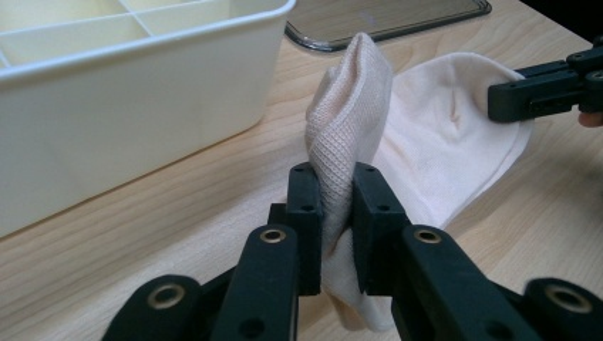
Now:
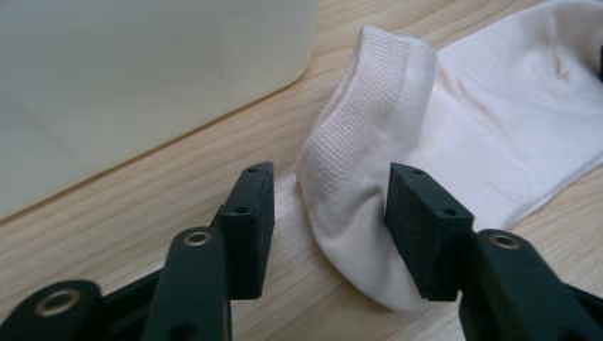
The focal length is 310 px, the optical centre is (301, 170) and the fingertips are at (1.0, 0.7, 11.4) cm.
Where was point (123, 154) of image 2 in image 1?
[112, 181]
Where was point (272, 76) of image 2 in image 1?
[236, 122]
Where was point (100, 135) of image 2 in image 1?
[99, 167]
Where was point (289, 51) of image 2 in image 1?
[250, 105]
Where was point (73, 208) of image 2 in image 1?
[65, 227]
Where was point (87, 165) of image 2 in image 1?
[83, 190]
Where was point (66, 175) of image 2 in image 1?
[63, 199]
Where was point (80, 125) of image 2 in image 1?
[86, 159]
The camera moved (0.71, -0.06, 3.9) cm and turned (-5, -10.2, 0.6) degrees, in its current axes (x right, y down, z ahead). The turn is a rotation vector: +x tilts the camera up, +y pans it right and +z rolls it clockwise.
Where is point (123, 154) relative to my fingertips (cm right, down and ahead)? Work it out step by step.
In image 1: (112, 181)
Lens distortion: small
With the camera's turn undone = (112, 181) rotated by (5, 10.2, -0.6) degrees = (181, 156)
Parallax in x = 181 − 123 = 58 px
Pixels from centre = 181 − 301 = -120 px
Depth = (focal length × move right − pixels from centre × move ahead) / parallax = (310 × 0.71 − (-120) × 3.9) / 58 = (220.1 − (-468)) / 58 = 688.1 / 58 = 11.9 cm
Right of the camera = (x − centre x) × depth / focal length = (123 − 301) × 11.9 / 310 = -6.8 cm
Down from the camera = (y − centre y) × depth / focal length = (154 − 170) × 11.9 / 310 = -0.6 cm
From the fingertips = (right, down, depth) − fingertips = (-6.8, -0.6, 11.9) − (1.0, 0.7, 11.4) = (-7.8, -1.3, 0.5) cm
Between the fingers? no
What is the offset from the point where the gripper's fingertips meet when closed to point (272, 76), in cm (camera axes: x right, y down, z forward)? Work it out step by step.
In image 1: (236, 122)
Lens distortion: small
With the camera's turn undone = (236, 122) rotated by (5, 10.2, -0.6) degrees = (291, 96)
Parallax in y = 96 − 76 = 20 px
Pixels from centre = 96 − 170 = -74 px
Depth = (focal length × move down − pixels from centre × move ahead) / parallax = (310 × (-0.06) − (-74) × 3.9) / 20 = (-18.6 − (-288.6)) / 20 = 270 / 20 = 13.5 cm
Right of the camera = (x − centre x) × depth / focal length = (272 − 301) × 13.5 / 310 = -1.3 cm
Down from the camera = (y − centre y) × depth / focal length = (76 − 170) × 13.5 / 310 = -4.1 cm
From the fingertips = (right, down, depth) − fingertips = (-1.3, -4.1, 13.5) − (1.0, 0.7, 11.4) = (-2.3, -4.8, 2.1) cm
Between the fingers? no
